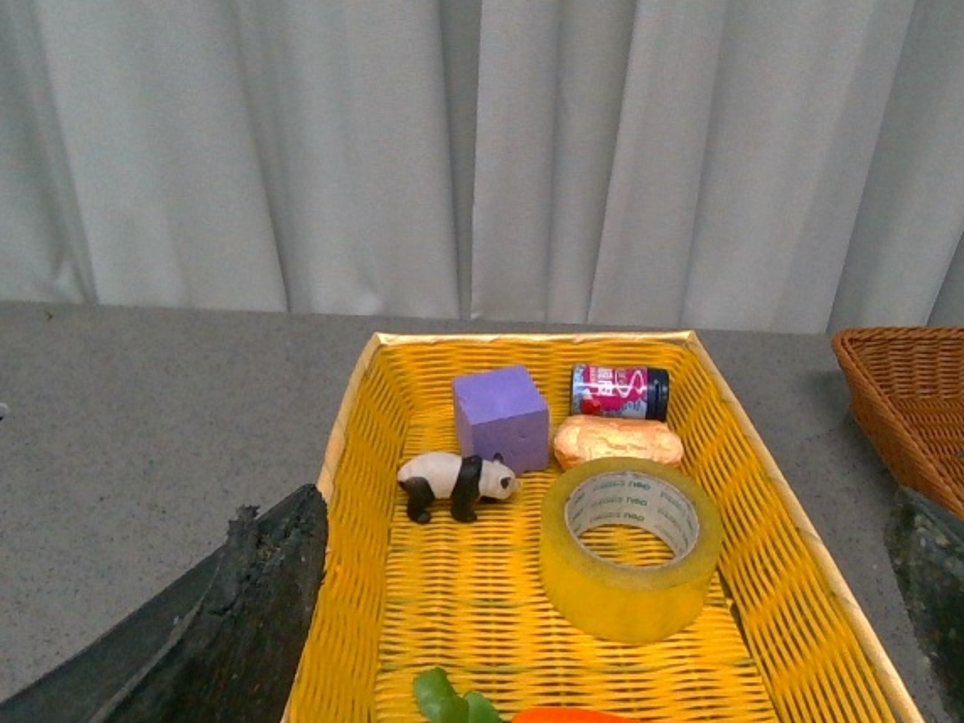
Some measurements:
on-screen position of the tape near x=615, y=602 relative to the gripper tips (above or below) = Below.
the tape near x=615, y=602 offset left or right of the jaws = Right: 3 cm.
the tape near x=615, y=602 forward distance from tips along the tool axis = 18 cm.
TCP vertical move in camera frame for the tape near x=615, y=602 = Down.
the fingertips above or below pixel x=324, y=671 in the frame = Above.
